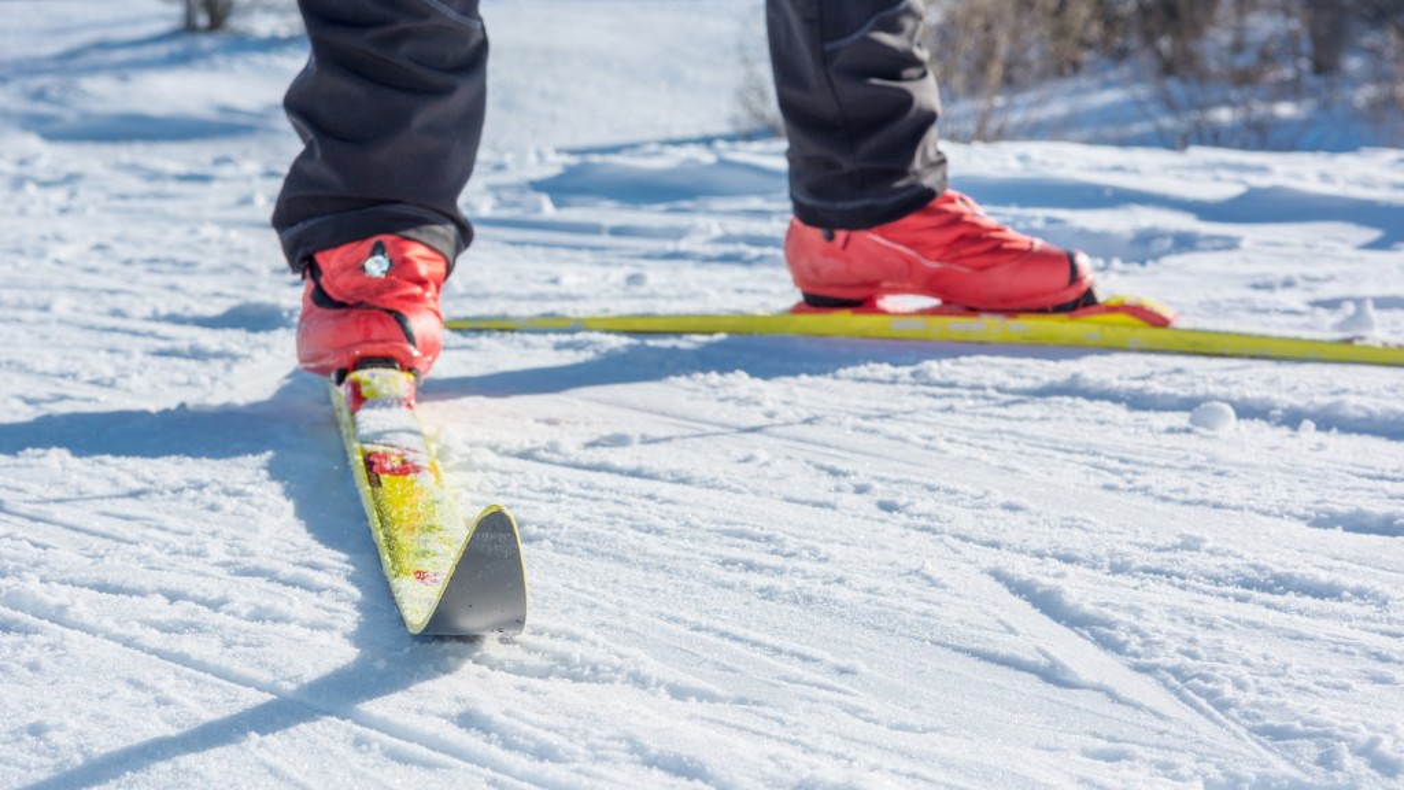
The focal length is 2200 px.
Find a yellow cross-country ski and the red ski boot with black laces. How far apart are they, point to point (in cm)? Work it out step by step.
Yellow cross-country ski: at (427, 517), depth: about 155.6 cm
Red ski boot with black laces: at (937, 264), depth: about 216.1 cm
Offset in the image plane: about 47.6 cm
Depth offset = 216.1 - 155.6 = 60.5 cm
Total distance = sqrt(offset in the image plane^2 + depth offset^2) = sqrt(47.6^2 + 60.5^2) = 77.0 cm
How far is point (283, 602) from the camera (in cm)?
144.6
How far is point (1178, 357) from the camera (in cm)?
205.9
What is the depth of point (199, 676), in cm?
135.4
